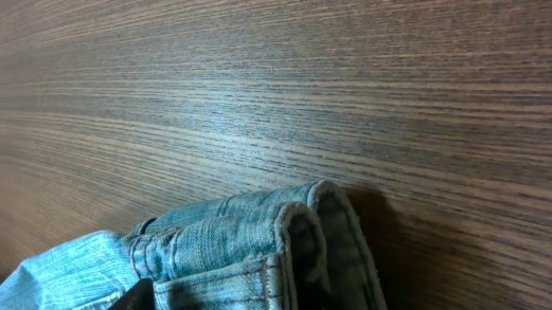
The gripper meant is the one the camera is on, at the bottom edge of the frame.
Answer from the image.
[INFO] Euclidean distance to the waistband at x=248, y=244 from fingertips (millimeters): 20
